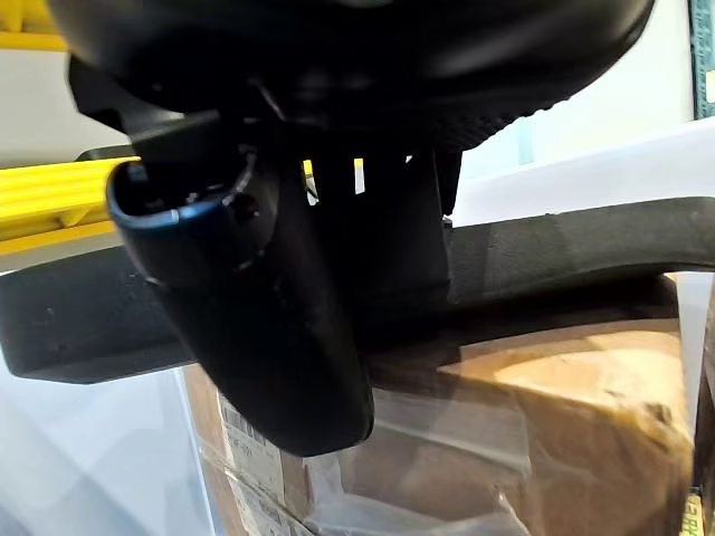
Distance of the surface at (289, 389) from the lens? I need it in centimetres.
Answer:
7.2 cm
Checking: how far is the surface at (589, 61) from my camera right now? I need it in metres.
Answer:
0.050 m
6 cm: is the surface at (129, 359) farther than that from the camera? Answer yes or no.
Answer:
yes
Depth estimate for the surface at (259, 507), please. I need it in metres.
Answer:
0.151 m
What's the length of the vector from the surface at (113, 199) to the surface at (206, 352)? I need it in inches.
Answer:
1.2 in
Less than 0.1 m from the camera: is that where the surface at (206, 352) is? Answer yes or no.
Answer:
yes
